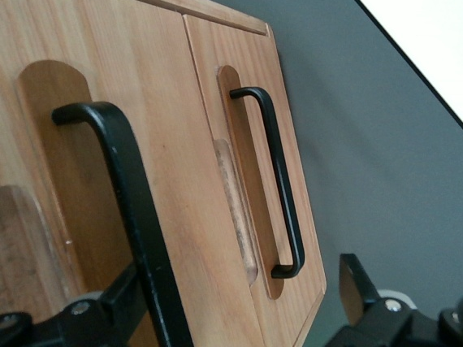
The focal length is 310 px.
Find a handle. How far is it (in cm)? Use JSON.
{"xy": [106, 119], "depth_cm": 12.3}
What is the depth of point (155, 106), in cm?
19.2
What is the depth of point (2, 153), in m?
0.117
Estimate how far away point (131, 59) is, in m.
0.180
